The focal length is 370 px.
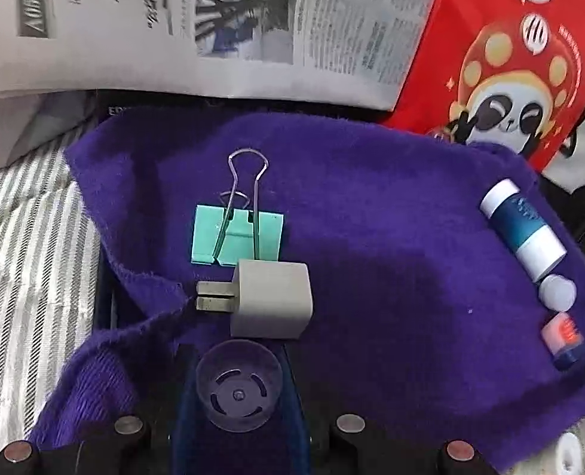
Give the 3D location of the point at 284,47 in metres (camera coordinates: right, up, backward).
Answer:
(-0.001, 0.103, -0.182)

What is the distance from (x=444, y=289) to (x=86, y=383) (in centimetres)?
19.4

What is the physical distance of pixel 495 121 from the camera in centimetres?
26.1

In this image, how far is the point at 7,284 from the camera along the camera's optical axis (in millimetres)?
143

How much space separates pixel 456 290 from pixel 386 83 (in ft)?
0.457

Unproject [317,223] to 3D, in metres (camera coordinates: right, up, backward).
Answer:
(0.015, 0.008, -0.213)

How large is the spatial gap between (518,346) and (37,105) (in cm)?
32.4

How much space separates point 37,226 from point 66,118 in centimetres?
7.3

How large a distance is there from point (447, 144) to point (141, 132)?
0.213 metres

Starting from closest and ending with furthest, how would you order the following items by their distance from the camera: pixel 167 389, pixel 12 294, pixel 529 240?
pixel 167 389, pixel 12 294, pixel 529 240

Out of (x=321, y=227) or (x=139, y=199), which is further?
(x=321, y=227)

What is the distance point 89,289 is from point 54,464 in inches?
4.44

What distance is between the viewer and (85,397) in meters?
0.088

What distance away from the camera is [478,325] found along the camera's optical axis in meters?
0.198

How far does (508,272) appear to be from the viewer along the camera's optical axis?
238 mm

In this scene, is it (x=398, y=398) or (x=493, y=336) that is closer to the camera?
(x=398, y=398)

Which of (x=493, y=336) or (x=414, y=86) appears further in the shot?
(x=414, y=86)

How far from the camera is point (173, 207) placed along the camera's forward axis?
18.2 centimetres

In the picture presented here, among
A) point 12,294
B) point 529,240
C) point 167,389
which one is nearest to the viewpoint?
point 167,389

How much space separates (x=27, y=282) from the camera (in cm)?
14.8

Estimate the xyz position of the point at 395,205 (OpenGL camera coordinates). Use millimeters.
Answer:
(70, 22, -243)

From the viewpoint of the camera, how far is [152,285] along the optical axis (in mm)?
129

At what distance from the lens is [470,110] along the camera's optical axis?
25.0 centimetres
